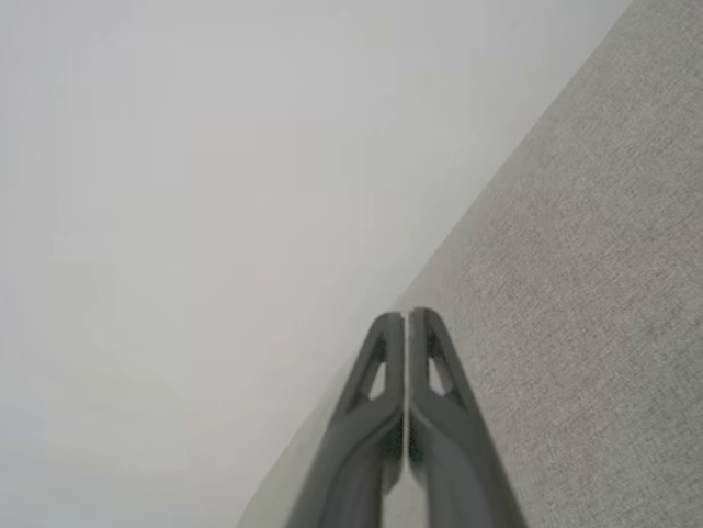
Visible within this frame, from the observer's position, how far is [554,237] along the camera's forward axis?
0.286 m

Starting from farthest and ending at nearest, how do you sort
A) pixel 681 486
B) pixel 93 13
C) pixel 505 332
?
pixel 93 13 > pixel 505 332 > pixel 681 486

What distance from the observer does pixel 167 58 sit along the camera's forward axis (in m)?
0.486

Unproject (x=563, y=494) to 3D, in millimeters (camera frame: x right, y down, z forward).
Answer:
(84, 91, 213)

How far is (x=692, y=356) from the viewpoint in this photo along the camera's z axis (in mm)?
183

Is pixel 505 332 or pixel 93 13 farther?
pixel 93 13

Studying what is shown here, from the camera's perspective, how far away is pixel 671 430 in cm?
18.1

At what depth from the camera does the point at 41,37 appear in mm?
478

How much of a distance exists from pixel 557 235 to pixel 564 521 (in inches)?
5.55

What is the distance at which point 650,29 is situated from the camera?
29.3 centimetres

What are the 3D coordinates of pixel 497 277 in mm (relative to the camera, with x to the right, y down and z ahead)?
(90, 9, 326)

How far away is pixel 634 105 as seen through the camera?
27.2cm

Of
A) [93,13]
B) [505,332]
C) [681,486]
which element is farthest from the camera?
[93,13]

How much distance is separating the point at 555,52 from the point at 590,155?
263 mm

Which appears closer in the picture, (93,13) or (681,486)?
(681,486)

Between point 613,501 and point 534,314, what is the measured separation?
3.98 inches

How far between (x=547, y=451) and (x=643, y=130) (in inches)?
6.34

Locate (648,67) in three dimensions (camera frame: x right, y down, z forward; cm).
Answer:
(16.2, -10.6, 27.7)

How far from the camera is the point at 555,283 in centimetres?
26.8

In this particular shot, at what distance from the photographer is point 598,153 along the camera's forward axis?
284mm

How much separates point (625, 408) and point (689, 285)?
2.06 inches
